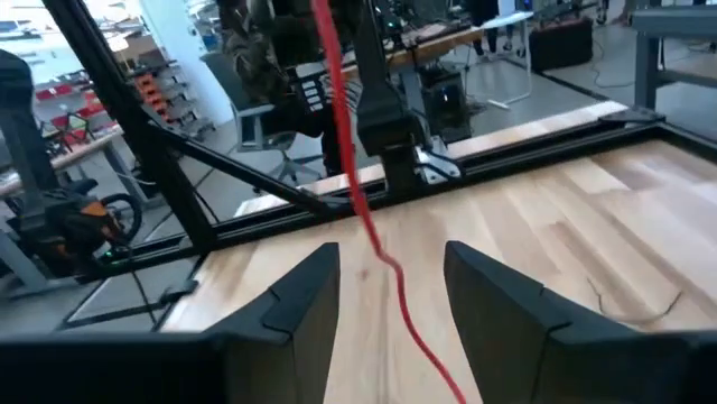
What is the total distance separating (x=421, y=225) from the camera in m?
0.509

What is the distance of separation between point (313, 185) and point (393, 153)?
0.826 feet

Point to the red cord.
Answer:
(355, 189)

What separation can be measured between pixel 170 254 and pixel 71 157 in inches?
111.84

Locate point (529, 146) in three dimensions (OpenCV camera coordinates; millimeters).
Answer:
(277, -85, 578)

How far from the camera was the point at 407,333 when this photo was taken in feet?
1.155

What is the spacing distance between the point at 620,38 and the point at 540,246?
14.973 feet

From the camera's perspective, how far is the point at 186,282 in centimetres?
55.6

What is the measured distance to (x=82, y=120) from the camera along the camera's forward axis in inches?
128.31

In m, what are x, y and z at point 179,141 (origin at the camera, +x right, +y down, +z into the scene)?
(-0.267, -0.087, 0.545)

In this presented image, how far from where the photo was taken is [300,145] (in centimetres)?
324.1

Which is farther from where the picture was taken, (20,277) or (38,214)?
(20,277)

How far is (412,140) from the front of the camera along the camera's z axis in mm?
528

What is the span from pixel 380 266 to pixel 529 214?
0.652 ft

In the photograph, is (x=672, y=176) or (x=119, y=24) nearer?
(x=672, y=176)

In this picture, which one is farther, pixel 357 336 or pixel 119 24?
pixel 119 24

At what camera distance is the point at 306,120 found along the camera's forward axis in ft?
7.676

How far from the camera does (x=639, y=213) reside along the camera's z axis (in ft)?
1.301
